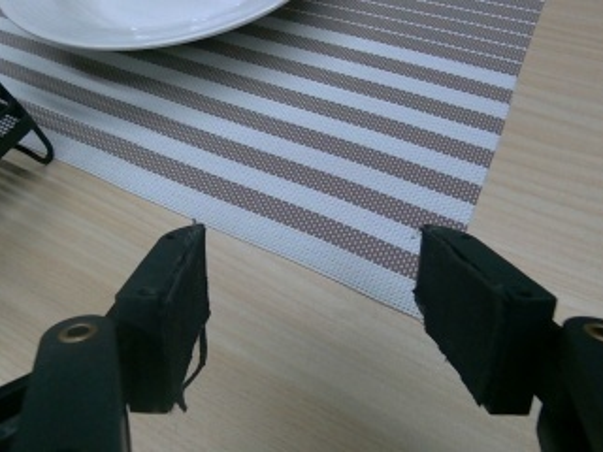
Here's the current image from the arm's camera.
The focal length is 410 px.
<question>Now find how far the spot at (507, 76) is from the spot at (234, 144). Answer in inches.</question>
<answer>My estimate is 5.9 inches.</answer>
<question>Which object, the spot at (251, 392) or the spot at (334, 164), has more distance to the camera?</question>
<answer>The spot at (334, 164) is the farther one.</answer>
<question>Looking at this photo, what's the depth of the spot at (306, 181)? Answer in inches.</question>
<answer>7.6 inches or so.</answer>
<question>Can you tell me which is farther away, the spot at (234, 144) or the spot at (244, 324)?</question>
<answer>The spot at (234, 144) is the more distant one.</answer>
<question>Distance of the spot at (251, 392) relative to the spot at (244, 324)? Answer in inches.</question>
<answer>Estimated: 1.0 inches.</answer>
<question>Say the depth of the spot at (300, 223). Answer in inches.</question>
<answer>Depth: 7.2 inches.</answer>
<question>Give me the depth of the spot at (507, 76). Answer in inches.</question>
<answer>Estimated at 8.9 inches.</answer>
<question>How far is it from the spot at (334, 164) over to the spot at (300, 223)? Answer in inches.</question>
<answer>My estimate is 1.4 inches.</answer>
